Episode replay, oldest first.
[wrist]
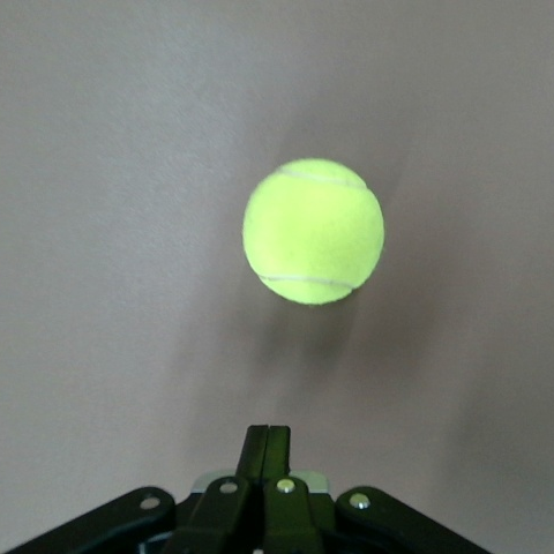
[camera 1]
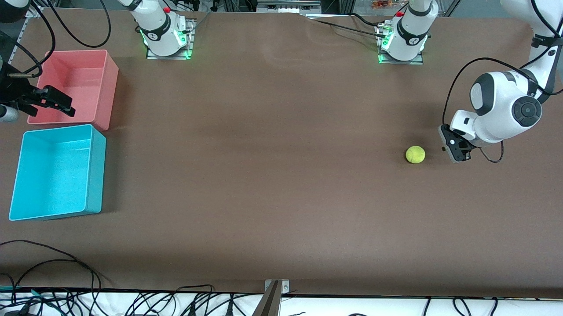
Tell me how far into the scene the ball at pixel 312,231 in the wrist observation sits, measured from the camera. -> ~182 millimetres
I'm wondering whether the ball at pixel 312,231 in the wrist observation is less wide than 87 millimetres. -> yes
